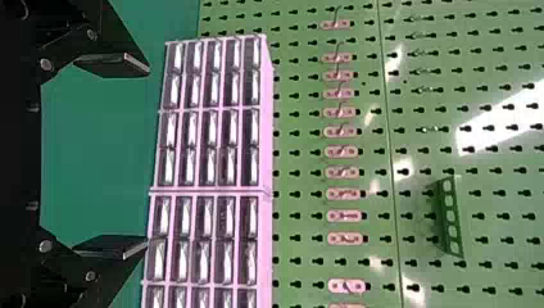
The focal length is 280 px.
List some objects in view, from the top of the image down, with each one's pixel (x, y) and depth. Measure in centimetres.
green pegboard: [445, 211]; 57.9 cm
metal pegboard hook: [343, 214]; 63.2 cm

